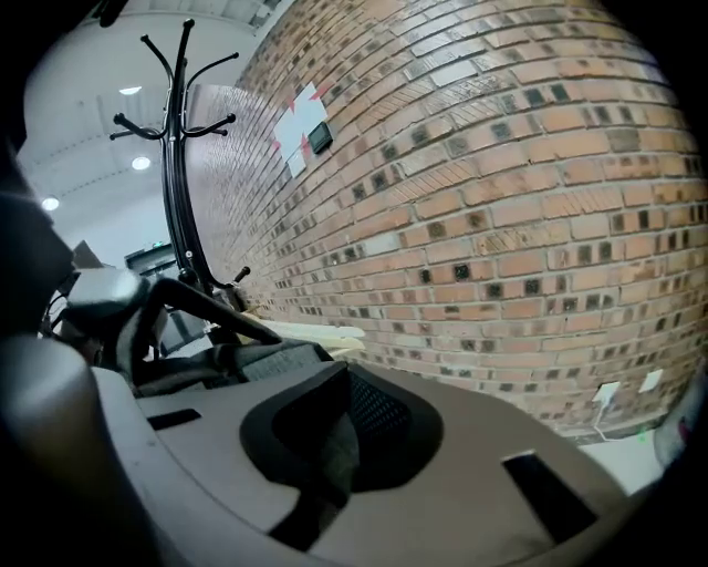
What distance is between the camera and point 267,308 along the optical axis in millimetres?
1418

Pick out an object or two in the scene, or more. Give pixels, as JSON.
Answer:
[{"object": "bag", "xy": [267, 361]}, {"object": "rack", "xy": [178, 165]}]

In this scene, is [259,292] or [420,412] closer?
[420,412]

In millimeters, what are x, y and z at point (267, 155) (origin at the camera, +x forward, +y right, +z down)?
(671, -439, -650)

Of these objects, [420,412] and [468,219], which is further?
[468,219]

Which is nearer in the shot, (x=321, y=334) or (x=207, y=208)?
(x=321, y=334)

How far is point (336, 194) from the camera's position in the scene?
0.526 meters

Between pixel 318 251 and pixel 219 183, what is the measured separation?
157.5 cm

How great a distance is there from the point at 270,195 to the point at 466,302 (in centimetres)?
97.5

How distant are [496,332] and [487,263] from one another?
20.4 cm

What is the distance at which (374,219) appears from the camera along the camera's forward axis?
0.482 metres

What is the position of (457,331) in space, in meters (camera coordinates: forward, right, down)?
(0.445, 0.312, 0.145)

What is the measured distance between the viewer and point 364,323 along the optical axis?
2.239 feet

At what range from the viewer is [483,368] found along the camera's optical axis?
42.1 cm

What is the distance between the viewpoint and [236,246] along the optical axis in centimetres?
142.5

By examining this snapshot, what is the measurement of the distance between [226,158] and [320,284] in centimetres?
140.8

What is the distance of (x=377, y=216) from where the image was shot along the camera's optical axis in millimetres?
472

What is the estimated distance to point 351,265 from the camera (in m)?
0.607
